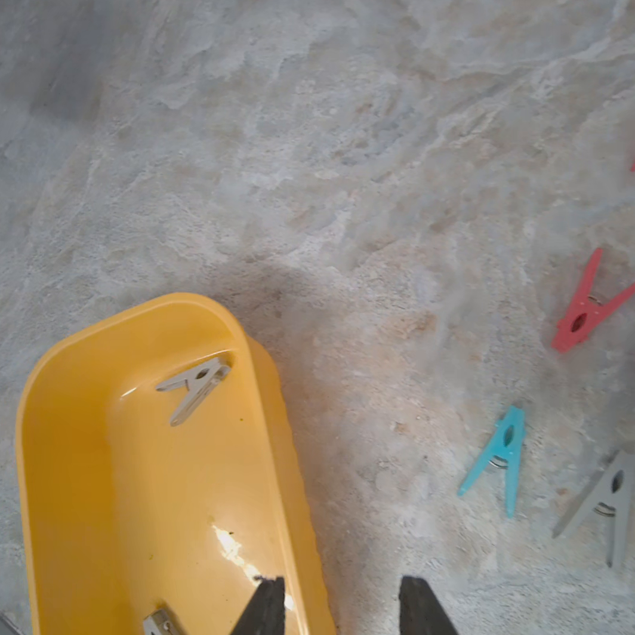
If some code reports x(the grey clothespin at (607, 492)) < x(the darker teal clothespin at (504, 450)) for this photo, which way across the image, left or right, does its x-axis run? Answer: left
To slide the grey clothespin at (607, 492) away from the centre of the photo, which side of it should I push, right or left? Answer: left
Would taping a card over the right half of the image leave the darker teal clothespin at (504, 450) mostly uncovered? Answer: no
